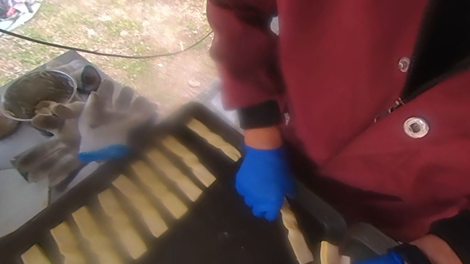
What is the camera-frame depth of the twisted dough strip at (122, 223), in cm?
43.1
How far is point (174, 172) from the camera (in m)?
0.475
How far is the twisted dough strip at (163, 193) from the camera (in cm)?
46.7
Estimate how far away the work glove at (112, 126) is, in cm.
49.9
